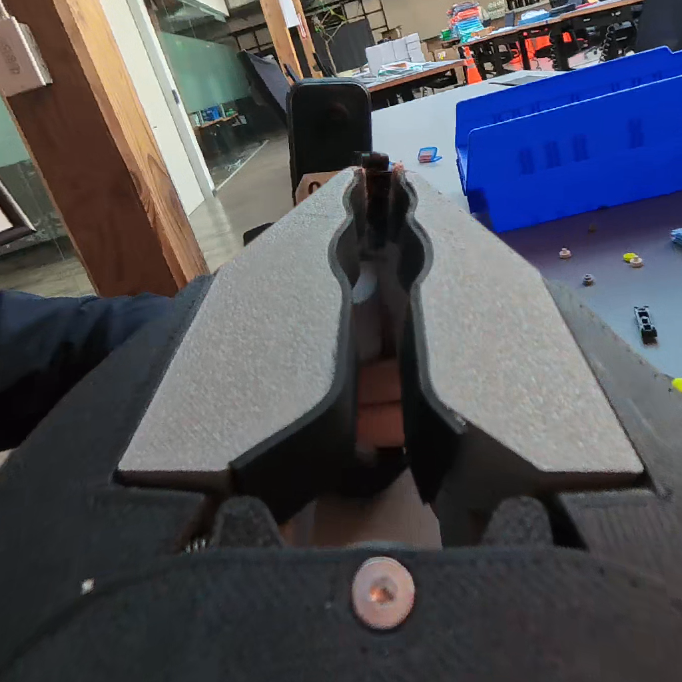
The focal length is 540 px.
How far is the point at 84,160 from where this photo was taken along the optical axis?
100.8 cm

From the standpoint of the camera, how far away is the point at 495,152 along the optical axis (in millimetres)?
433

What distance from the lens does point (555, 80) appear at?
56.7cm

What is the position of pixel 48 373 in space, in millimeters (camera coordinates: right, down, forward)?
(-213, 16, 428)

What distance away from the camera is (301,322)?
0.09 metres

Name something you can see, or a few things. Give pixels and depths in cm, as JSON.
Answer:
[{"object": "blue bin", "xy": [619, 132], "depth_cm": 40.9}]

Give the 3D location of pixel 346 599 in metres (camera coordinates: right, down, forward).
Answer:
(0.001, 0.023, 0.056)

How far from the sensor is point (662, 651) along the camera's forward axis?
0.05 m

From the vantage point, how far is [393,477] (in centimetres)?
26.9

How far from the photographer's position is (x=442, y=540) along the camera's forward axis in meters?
0.23

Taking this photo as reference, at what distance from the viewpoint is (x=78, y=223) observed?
1.07 metres
